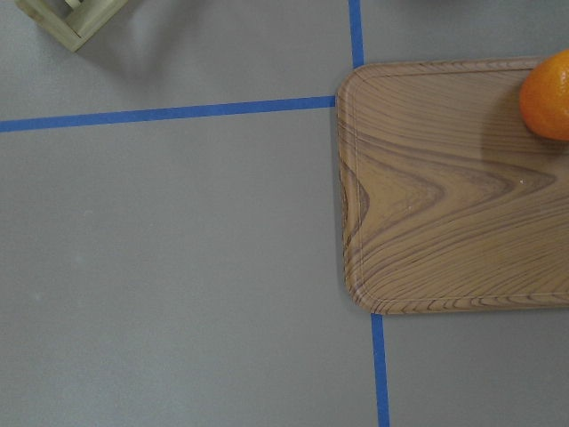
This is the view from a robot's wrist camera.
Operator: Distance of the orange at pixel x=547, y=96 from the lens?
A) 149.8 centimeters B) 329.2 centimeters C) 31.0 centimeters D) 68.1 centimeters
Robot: C) 31.0 centimeters
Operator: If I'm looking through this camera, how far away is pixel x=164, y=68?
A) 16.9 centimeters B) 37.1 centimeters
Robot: B) 37.1 centimeters
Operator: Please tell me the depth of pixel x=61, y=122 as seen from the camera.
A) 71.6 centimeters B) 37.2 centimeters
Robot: B) 37.2 centimeters
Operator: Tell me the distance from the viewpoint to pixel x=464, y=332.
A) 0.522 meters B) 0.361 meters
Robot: B) 0.361 meters
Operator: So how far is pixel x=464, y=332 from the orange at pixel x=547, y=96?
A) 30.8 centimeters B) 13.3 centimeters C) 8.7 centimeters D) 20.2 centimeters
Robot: D) 20.2 centimeters
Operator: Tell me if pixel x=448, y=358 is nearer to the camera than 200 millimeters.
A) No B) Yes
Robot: A) No
